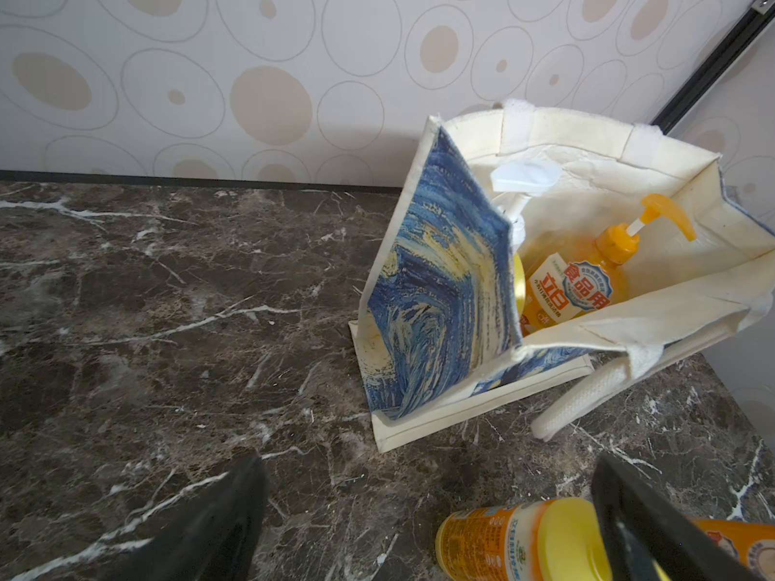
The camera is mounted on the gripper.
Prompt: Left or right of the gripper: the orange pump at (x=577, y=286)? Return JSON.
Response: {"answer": "right"}

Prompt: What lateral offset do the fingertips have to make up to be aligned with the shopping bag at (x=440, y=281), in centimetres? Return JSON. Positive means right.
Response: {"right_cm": 0.9}

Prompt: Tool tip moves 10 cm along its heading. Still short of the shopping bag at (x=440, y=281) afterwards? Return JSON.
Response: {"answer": true}

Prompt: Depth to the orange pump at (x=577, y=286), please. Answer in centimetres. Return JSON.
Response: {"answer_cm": 34.0}

